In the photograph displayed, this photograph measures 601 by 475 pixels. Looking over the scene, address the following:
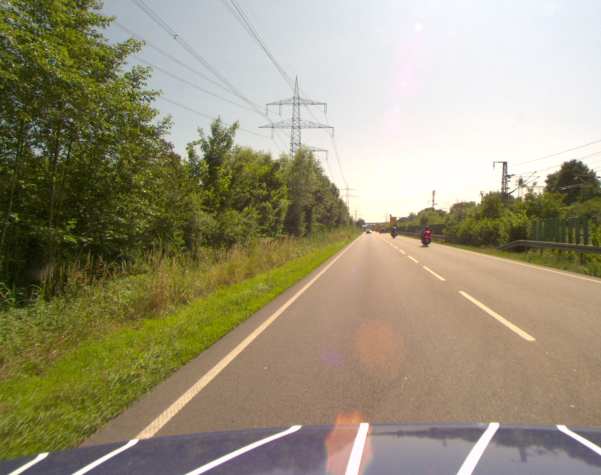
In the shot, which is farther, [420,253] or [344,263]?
[420,253]

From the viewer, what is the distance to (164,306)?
8470 mm

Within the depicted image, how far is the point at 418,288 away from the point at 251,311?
4674 mm

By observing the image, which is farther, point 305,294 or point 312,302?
point 305,294

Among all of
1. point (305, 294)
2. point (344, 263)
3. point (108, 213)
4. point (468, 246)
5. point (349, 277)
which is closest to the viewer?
point (305, 294)

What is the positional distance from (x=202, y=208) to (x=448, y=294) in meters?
12.1

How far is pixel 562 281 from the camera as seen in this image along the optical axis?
10.0 m

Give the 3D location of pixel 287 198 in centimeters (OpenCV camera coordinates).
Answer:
(-74, -274, 2781)

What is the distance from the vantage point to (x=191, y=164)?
2268cm

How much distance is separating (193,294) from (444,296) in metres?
6.01

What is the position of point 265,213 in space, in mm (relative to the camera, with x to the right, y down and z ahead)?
(-2044, -1577, 25457)

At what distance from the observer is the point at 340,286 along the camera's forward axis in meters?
11.2

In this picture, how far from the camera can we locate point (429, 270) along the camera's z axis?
46.2 ft

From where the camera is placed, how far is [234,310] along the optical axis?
8.08 metres

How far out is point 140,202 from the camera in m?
11.5

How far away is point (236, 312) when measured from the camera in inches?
300

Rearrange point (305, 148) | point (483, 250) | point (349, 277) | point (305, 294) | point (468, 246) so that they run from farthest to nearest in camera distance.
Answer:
point (305, 148), point (468, 246), point (483, 250), point (349, 277), point (305, 294)

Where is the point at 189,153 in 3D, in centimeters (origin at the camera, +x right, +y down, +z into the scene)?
(-592, -469, 2267)

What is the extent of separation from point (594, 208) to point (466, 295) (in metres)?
60.8

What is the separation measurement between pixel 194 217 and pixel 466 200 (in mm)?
33870

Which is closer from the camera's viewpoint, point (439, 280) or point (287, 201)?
point (439, 280)

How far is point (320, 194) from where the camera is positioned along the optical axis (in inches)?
1443

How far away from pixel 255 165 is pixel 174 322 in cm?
2119
